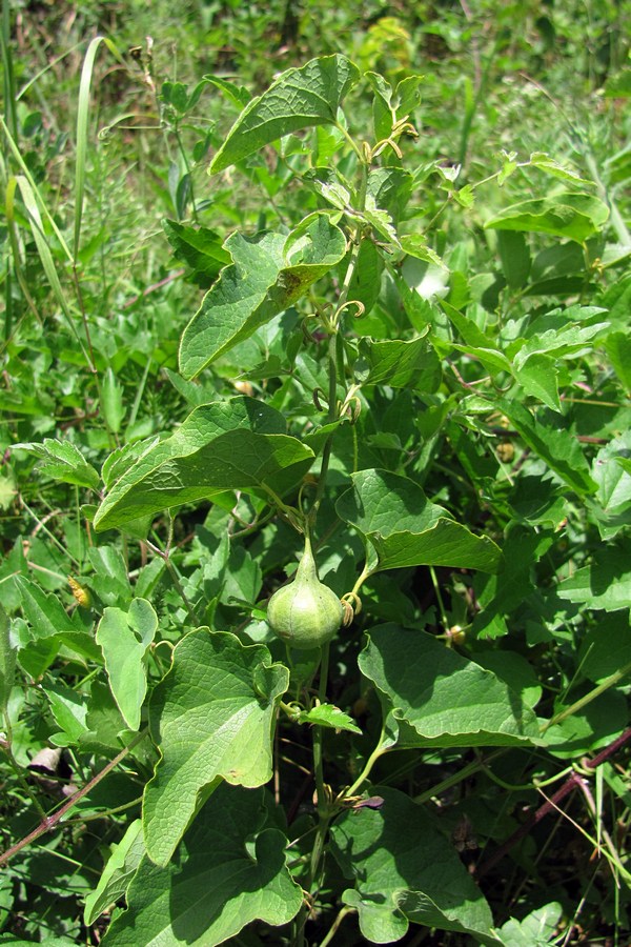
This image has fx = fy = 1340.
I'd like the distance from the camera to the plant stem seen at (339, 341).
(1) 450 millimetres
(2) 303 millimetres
1
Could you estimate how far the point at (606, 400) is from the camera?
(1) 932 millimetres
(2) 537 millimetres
2
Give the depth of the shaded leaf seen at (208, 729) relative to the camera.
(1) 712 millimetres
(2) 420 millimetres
2
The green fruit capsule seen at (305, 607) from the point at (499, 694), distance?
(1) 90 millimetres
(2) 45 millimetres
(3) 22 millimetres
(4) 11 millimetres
1
